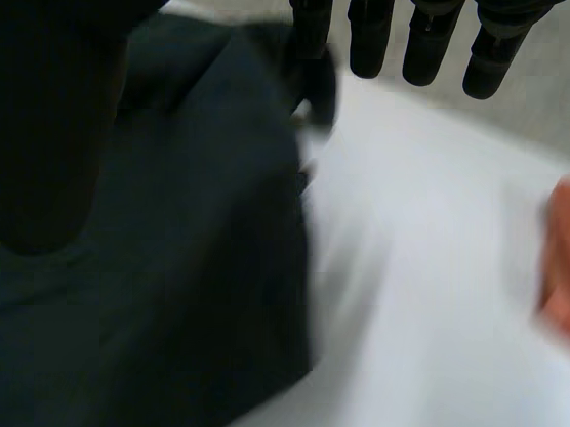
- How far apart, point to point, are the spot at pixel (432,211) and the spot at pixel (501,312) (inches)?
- About 4.8 inches.
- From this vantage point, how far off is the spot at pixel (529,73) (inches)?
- About 23.2 inches.
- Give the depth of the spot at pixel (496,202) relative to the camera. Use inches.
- About 18.0 inches.
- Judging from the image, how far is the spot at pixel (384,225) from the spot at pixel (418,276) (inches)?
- About 2.3 inches.
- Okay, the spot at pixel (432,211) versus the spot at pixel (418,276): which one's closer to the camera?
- The spot at pixel (418,276).
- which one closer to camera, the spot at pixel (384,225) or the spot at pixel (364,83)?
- The spot at pixel (384,225).
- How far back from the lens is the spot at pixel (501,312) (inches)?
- About 12.3 inches.
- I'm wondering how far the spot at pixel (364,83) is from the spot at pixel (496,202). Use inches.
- About 12.0 inches.
